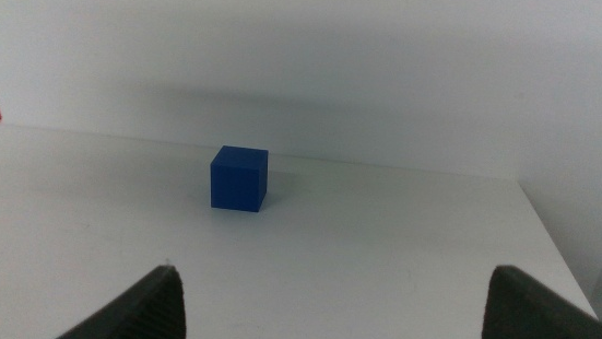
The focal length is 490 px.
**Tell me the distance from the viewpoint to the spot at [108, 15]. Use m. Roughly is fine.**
about 0.62 m

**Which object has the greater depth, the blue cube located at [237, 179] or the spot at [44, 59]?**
the spot at [44, 59]

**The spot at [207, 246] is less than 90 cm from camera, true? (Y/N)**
Y

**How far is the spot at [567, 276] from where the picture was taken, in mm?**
about 456 mm

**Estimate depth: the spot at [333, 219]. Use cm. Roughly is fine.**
about 52 cm

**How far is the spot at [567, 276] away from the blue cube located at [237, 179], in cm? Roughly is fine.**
about 32 cm

